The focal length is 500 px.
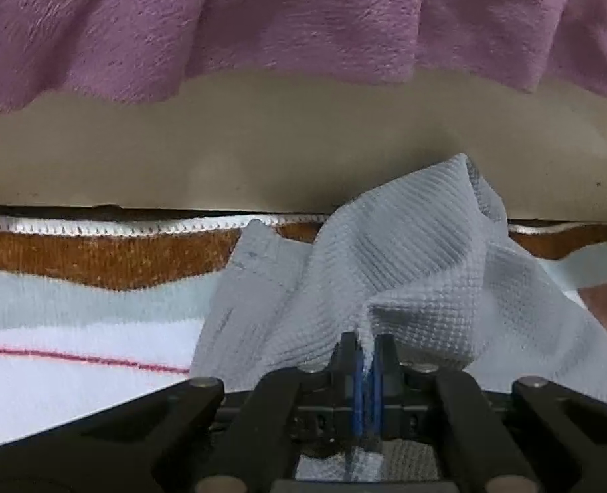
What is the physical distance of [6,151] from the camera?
0.129 metres

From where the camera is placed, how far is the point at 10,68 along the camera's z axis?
0.349ft

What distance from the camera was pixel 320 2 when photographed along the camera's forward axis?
0.119m

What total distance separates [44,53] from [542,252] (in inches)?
10.52

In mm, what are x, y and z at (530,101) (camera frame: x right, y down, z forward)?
(91, -59, 180)

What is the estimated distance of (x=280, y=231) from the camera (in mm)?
195

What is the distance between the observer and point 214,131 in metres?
0.151

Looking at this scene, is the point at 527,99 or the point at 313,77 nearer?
the point at 313,77

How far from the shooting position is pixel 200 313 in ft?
0.526

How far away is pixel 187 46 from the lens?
120mm

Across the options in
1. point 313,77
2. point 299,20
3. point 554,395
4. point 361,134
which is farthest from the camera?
point 361,134

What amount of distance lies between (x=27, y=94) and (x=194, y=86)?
0.048 metres

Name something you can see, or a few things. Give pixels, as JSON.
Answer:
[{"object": "grey waffle-knit cloth", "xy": [411, 278]}]

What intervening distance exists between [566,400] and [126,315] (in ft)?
0.412

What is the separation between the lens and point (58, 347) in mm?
132

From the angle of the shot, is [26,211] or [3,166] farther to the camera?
[26,211]

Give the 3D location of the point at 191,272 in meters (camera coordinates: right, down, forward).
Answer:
(-0.039, 0.009, 0.170)

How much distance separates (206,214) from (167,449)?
0.124 meters
